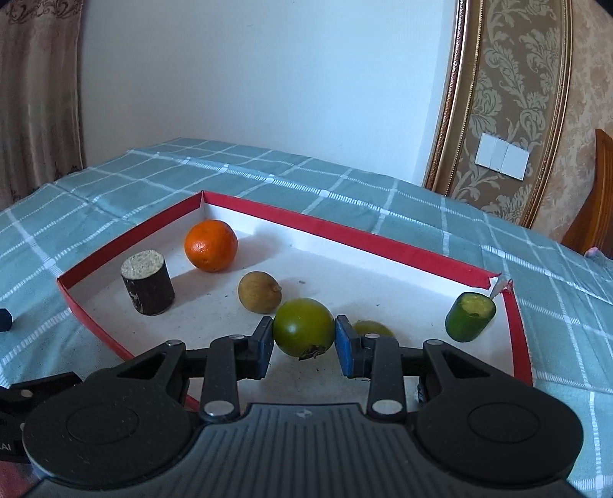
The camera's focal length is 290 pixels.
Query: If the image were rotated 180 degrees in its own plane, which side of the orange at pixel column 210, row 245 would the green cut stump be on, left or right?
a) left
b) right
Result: a
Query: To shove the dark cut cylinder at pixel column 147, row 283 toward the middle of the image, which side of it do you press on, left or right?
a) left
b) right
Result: a
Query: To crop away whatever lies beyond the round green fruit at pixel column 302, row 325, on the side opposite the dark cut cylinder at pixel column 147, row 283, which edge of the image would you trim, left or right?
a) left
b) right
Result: b
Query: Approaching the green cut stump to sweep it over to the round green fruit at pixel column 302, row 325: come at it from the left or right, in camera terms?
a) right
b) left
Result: a
